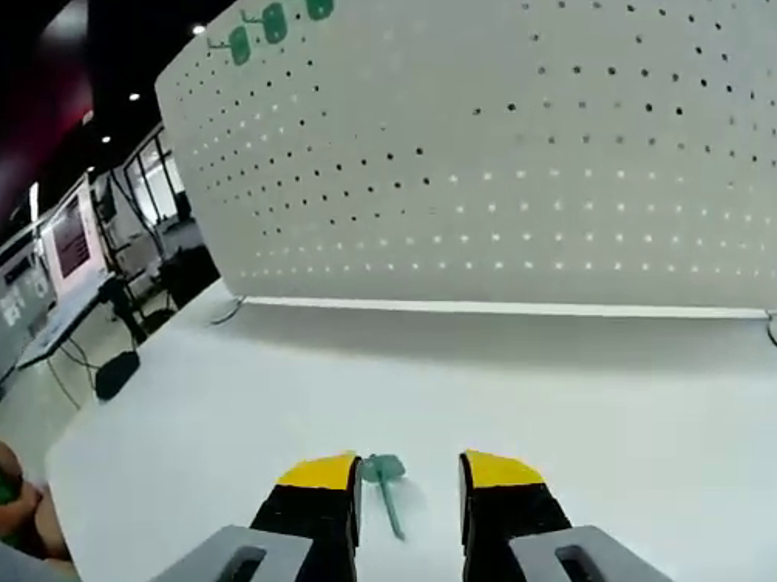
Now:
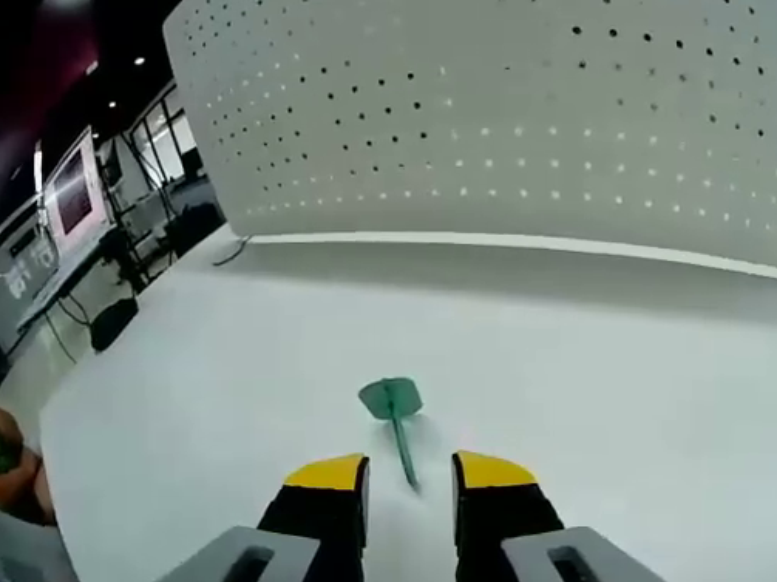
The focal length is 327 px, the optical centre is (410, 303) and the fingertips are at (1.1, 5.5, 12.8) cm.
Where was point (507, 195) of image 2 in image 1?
[487, 266]
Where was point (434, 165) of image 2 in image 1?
[418, 239]
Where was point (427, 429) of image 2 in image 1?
[412, 491]
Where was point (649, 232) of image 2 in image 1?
[626, 290]
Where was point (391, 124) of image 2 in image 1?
[376, 196]
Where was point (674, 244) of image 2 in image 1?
[650, 300]
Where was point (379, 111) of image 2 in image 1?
[363, 184]
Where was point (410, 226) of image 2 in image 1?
[396, 294]
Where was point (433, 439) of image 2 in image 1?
[416, 497]
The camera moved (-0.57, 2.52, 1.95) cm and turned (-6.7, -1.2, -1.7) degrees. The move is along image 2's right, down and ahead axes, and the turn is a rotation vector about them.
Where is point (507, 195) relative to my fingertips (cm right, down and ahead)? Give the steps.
Same point in image 1: (487, 266)
Lens distortion: too large to triangulate
Estimated depth ≈ 24.4 cm
Right of the camera ≈ 7.8 cm
Down from the camera ≈ -8.7 cm
From the fingertips = (right, down, depth) − fingertips = (7.8, -8.7, 24.4) − (1.1, 5.5, 12.8) = (6.7, -14.2, 11.6) cm
Between the fingers? no
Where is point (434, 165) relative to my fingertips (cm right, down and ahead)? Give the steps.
Same point in image 1: (418, 239)
Lens distortion: too large to triangulate
Estimated depth ≈ 25.2 cm
Right of the camera ≈ 2.0 cm
Down from the camera ≈ -11.3 cm
From the fingertips = (right, down, depth) − fingertips = (2.0, -11.3, 25.2) − (1.1, 5.5, 12.8) = (0.9, -16.8, 12.4) cm
Between the fingers? no
